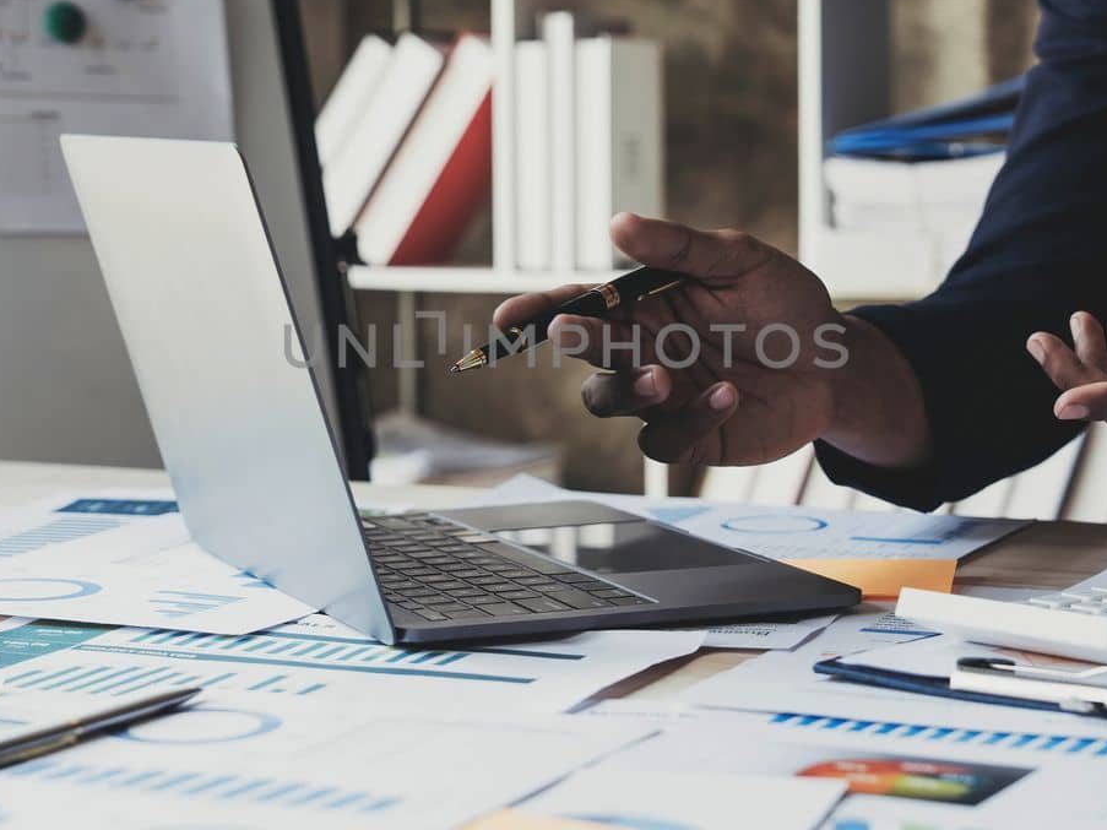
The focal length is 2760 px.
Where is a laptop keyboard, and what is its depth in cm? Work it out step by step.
Location: (473, 574)
Opposite edges: (368, 546), (650, 601)
Apparent size = √((650 − 368)² + (601 − 546)²) = 287 px
Actual size ≈ 12.2 cm
Distance from the camera = focal length × actual size / apparent size = 2760 × 12.2 / 287 = 117.3 cm
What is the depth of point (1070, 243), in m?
1.58
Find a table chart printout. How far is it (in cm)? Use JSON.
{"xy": [5, 71], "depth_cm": 176.7}
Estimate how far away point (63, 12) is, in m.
1.77
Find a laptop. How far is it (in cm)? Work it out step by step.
Location: (299, 472)
Opposite edges: (64, 148), (841, 607)
Apparent size = √((841 − 64)² + (607 − 148)²) = 902 px
Actual size ≈ 37.2 cm
Distance from the camera = focal length × actual size / apparent size = 2760 × 37.2 / 902 = 113.8 cm
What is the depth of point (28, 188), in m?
1.78
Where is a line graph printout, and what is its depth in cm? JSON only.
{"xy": [316, 662], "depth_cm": 106.0}
